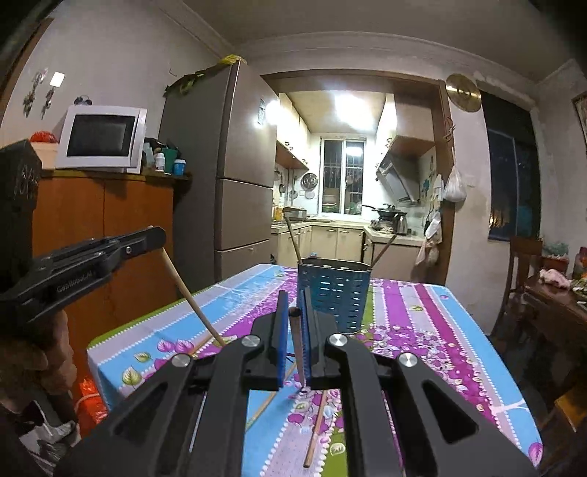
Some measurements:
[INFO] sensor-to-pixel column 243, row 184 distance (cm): 117.7
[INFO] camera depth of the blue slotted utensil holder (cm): 43.6
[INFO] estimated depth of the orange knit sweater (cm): not in frame
